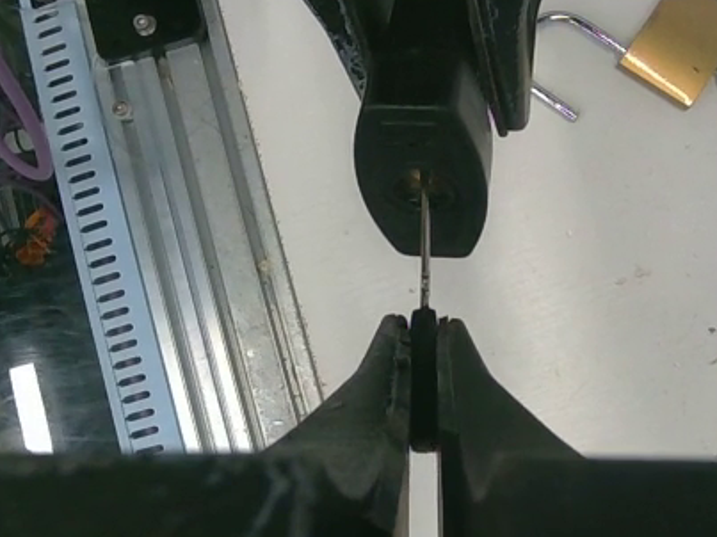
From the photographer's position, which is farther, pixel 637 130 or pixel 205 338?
pixel 205 338

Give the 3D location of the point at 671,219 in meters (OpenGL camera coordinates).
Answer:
(0.187, 0.029, -0.396)

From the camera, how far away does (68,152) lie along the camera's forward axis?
45.8 centimetres

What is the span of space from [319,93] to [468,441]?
0.38 metres

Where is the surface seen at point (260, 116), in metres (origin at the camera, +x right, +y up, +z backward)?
(-0.060, 0.095, -0.438)

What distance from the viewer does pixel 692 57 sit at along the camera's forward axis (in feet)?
1.26

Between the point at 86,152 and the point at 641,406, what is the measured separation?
14.82 inches

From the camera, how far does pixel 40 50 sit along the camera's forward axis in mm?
466

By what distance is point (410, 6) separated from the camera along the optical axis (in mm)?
152

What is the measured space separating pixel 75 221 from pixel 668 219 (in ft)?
1.20

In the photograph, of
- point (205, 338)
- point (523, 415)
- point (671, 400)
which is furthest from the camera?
point (205, 338)

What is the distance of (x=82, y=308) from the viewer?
0.45 m

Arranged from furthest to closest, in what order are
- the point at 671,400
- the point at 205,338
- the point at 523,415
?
the point at 205,338
the point at 671,400
the point at 523,415

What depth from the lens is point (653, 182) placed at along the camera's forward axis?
39.9 cm

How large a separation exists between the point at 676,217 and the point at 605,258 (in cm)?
4.9

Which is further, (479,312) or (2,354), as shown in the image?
(2,354)

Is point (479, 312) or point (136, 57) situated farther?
point (136, 57)

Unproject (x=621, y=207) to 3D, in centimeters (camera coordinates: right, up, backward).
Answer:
(15.8, 3.7, -40.1)

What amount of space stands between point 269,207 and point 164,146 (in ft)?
0.26

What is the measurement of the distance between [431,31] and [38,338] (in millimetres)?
384

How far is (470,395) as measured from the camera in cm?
9.7

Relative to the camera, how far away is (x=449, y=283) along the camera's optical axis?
41.4 centimetres

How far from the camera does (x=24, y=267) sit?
0.84m
